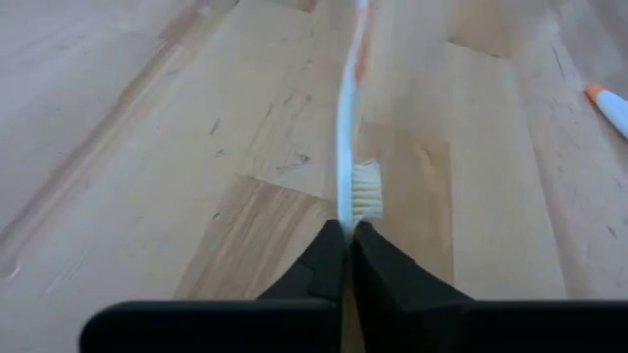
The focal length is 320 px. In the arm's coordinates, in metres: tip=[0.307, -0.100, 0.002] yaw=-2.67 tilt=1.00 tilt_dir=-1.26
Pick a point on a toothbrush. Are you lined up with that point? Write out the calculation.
Toothbrush: at (360, 205)
Where the gripper would land if lowered vertically: (346, 234)
Offset right in the picture ≈ 0.005 m
Offset up in the picture ≈ 0.009 m
Picture right, in the arm's axes = (cos(yaw), sin(yaw)) = (cos(-2.67), sin(-2.67)) = (-0.891, -0.454)
Picture up, in the arm's axes = (-sin(yaw), cos(yaw)) = (0.454, -0.891)
Move = offset right × picture right + offset up × picture up = 0.005 × (-0.891, -0.454) + 0.009 × (0.454, -0.891) = (0.000, -0.010) m
Goal = tip + move = (0.307, -0.100) + (0.000, -0.010) = (0.307, -0.110) m
Distance to move = √(0.000² + (-0.010)²) = 0.010 m
Lined up (within 0.02 m)? 0.010 < 0.02, so yes
